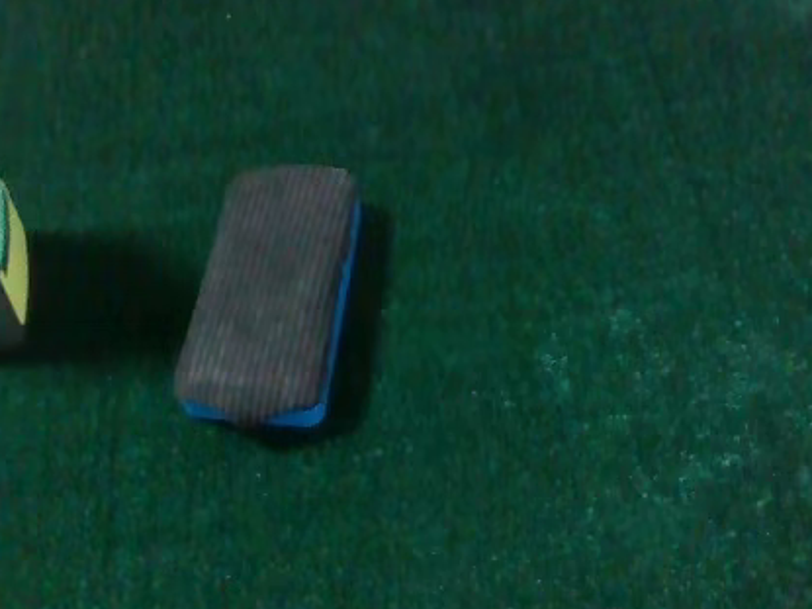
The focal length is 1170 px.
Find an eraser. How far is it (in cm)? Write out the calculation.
Location: (259, 355)
Endpoints: (203, 281), (345, 308)
Size in pixels = √((345 - 203)² + (308 - 281)²) = 145 px
Actual size ≈ 5.6 cm
Distance from the camera = focal length × actual size / size in pixels = 1170 × 5.6 / 145 = 45.2 cm
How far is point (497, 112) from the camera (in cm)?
54.3
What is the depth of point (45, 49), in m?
0.578
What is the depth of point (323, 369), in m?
0.437
